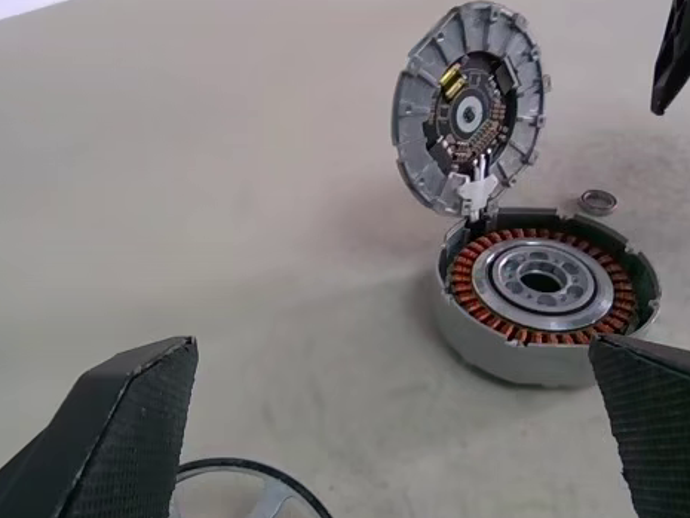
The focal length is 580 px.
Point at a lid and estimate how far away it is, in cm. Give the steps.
Location: (471, 91)
Endpoints: (455, 214), (483, 2)
Span in pixels = √((483 − 455)² + (214 − 2)²) = 214 px
True span ≈ 8.6 cm
Distance from the camera = focal length × true span / span in pixels = 580 × 8.6 / 214 = 23.3 cm
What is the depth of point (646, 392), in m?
0.086
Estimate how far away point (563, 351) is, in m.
0.212
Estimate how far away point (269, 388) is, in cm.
23.5
